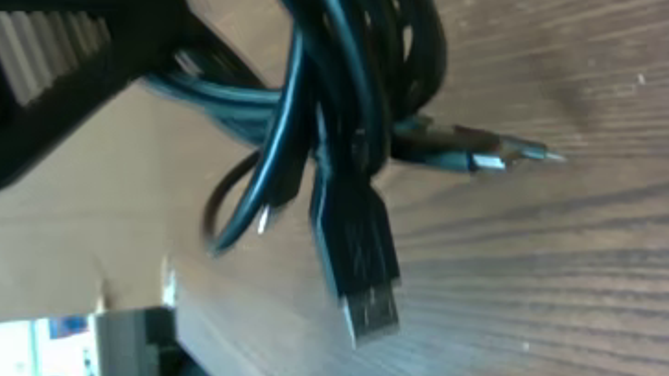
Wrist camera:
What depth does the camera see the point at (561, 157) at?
25.2 centimeters

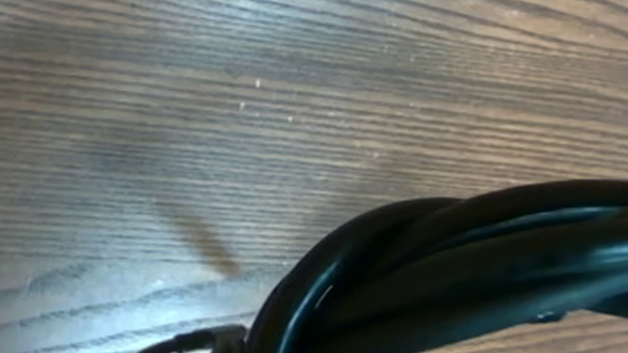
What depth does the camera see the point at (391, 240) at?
8.5 centimeters

